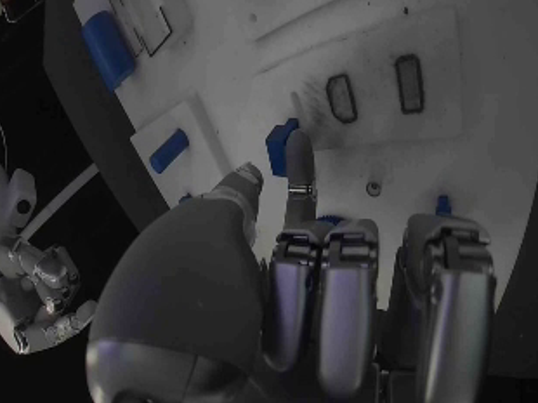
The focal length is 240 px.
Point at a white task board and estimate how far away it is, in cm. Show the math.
Position in the image: (203, 164)
Opposite edges: (148, 169), (216, 135)
Apparent span = √((216 − 148)² + (169 − 135)²) = 76 px
True span ≈ 6.8 cm
Depth = focal length × true span ÷ apparent span = 240 × 6.8 ÷ 76 = 21.5 cm
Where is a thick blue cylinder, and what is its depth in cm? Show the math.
Position in the image: (177, 141)
Opposite edges: (152, 168), (184, 136)
Apparent span = √((184 − 152)² + (168 − 136)²) = 45 px
True span ≈ 3.8 cm
Depth = focal length × true span ÷ apparent span = 240 × 3.8 ÷ 45 = 20.3 cm
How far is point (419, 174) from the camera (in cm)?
12.5
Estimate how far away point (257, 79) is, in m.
0.144
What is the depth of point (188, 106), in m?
0.192
